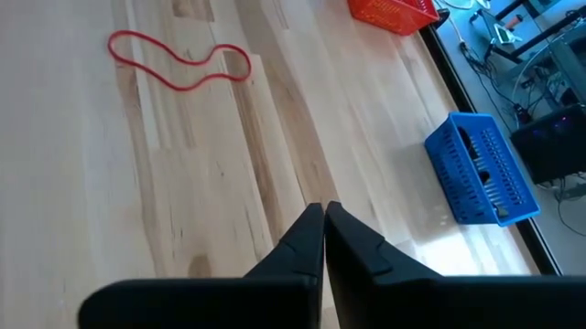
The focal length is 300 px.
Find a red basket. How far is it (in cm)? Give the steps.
Position in the image: (401, 16)
Opposite edges: (354, 17), (438, 17)
Apparent size = 438 − 354 = 84 px
Physical size ≈ 14.1 cm
Depth = focal length × physical size / apparent size = 300 × 14.1 / 84 = 50.4 cm
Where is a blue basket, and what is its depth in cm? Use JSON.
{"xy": [450, 145], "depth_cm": 38.7}
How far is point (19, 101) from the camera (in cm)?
21.3
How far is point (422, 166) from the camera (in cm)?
40.6
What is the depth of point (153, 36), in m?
0.29
